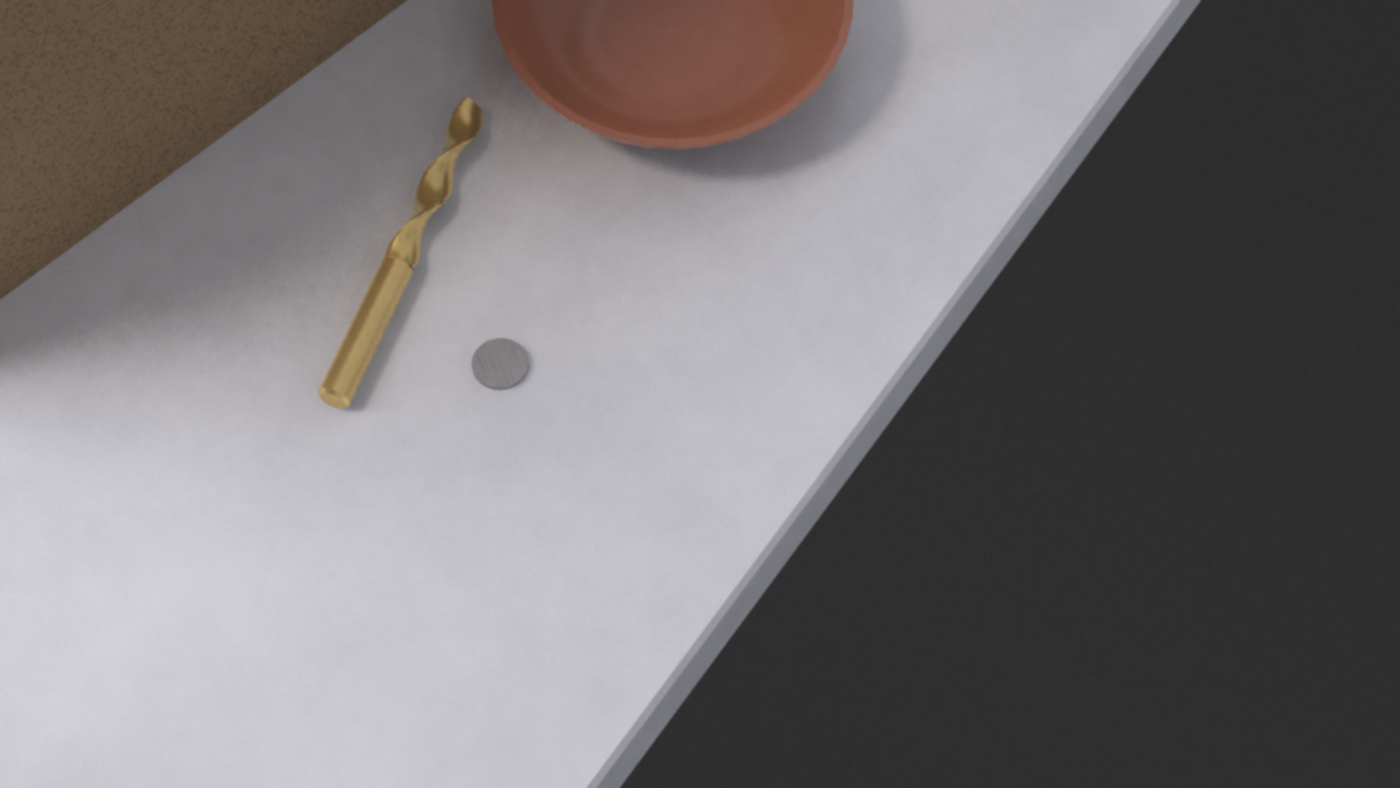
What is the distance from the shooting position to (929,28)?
1000 millimetres

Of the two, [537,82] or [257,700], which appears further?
[537,82]

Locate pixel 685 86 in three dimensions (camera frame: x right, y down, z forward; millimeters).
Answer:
(-5, -103, 982)

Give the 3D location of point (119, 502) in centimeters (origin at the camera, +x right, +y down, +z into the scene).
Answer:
(-18.1, 3.4, 90.9)

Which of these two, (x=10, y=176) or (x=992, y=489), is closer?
(x=10, y=176)

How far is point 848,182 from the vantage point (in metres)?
0.969

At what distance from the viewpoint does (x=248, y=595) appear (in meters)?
0.895

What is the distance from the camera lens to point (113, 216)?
0.959 m

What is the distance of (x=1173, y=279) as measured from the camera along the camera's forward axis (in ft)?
6.515

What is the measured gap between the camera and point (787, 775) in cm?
181.1

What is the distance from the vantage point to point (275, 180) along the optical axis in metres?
0.966

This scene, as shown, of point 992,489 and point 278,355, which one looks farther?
point 992,489

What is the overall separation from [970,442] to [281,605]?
1.075 m

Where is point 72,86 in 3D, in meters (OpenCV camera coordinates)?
(-0.192, -0.094, 0.892)

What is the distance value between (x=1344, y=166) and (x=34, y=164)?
130.5cm

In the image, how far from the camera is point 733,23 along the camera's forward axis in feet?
3.263

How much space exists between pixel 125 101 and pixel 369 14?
0.106 meters

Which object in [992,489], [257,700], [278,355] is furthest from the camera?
[992,489]

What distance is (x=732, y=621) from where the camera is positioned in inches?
35.87

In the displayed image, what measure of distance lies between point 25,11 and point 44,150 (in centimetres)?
6.6

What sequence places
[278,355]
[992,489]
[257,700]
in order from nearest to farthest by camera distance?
[257,700] < [278,355] < [992,489]

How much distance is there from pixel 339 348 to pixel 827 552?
985mm

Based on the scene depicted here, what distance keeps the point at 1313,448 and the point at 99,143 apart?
3.841ft
